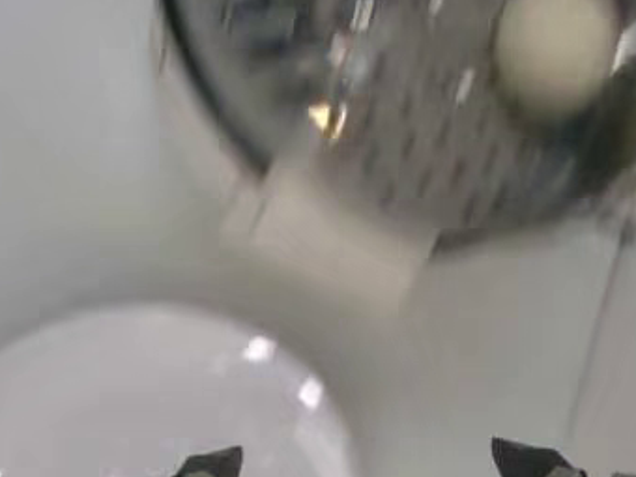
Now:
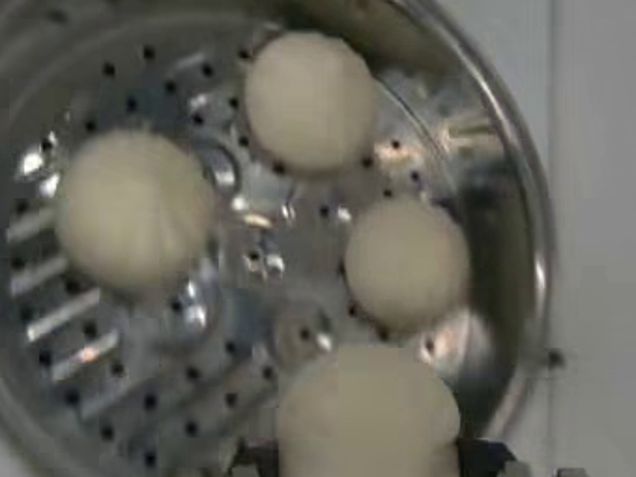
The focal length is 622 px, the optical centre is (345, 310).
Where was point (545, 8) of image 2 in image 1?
out of view
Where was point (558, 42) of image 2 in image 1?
out of view
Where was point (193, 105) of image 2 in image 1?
out of view
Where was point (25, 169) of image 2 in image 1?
out of view
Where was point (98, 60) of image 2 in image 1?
out of view
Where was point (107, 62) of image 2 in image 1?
out of view
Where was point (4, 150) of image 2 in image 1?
out of view
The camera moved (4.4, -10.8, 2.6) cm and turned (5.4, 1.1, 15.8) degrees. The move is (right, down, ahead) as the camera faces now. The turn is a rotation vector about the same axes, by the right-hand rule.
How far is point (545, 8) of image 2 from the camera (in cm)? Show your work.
Same point in image 1: out of view, so can't triangulate
Depth by eye ≈ 61.9 cm
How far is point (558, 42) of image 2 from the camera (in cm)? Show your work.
Same point in image 1: out of view, so can't triangulate
Depth by eye ≈ 61.8 cm
